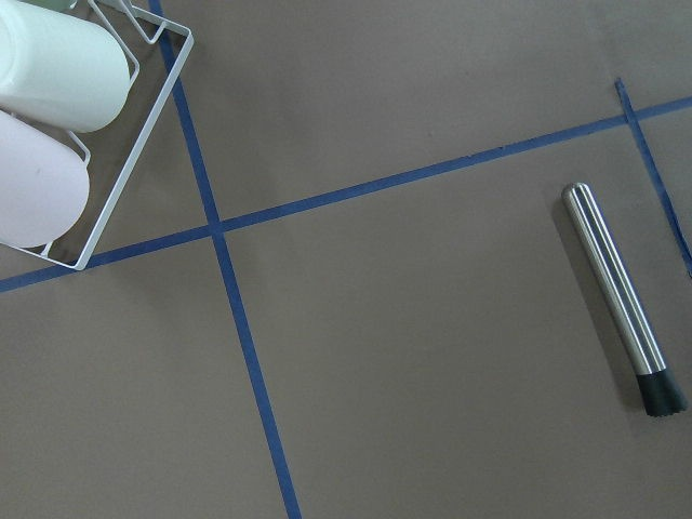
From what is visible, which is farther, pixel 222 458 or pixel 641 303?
pixel 641 303

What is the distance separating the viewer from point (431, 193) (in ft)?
1.473

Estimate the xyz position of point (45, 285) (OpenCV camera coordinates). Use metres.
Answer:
(-0.243, 0.019, 0.405)

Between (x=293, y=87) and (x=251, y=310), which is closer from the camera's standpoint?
(x=251, y=310)

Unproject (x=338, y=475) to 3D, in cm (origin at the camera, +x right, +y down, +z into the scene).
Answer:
(-0.6, 17.1, 40.5)

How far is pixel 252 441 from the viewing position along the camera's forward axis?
40.2cm

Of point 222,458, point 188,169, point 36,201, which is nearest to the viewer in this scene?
point 36,201

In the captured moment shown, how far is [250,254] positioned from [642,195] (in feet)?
1.196

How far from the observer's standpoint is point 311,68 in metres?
0.457

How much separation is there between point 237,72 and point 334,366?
272 millimetres

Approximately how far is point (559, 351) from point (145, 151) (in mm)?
397

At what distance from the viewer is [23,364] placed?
1.293 feet

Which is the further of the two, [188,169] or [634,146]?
[634,146]

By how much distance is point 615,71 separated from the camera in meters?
0.486

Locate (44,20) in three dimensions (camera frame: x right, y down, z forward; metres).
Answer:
(-0.173, -0.139, 0.286)

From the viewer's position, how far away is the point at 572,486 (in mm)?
421

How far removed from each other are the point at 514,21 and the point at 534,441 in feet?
1.275

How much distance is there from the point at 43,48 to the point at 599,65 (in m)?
0.468

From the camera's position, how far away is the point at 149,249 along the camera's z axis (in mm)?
418

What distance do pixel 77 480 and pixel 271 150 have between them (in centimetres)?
30.6

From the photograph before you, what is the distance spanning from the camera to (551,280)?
17.59 inches

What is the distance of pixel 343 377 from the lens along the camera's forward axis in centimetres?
41.7

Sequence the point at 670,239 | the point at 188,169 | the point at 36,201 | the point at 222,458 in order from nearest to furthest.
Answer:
the point at 36,201 < the point at 222,458 < the point at 188,169 < the point at 670,239
